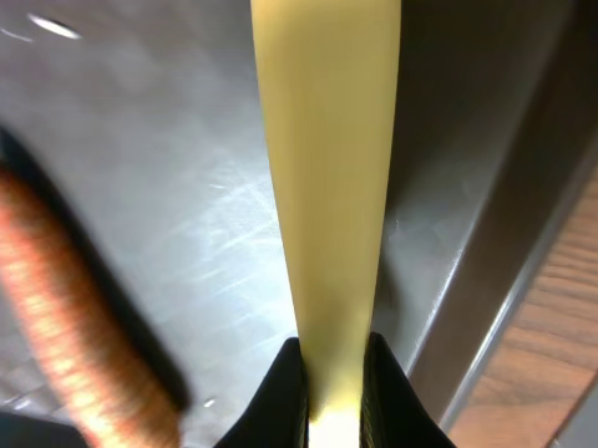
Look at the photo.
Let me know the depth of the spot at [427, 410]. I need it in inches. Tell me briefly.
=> Looking through the camera, the spot at [427, 410] is about 5.7 in away.
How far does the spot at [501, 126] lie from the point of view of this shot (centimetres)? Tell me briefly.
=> Along the camera's viewing axis, the spot at [501, 126] is 9.9 cm out.
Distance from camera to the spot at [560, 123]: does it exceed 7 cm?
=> yes
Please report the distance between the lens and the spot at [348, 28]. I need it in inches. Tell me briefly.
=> The estimated depth of the spot at [348, 28] from the camera is 2.4 in.
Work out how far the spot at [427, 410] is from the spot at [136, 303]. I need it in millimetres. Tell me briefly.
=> The spot at [136, 303] lies at a distance from the spot at [427, 410] of about 110 mm.
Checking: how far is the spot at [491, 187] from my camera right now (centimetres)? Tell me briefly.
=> From the viewpoint of this photo, the spot at [491, 187] is 10.6 cm away.
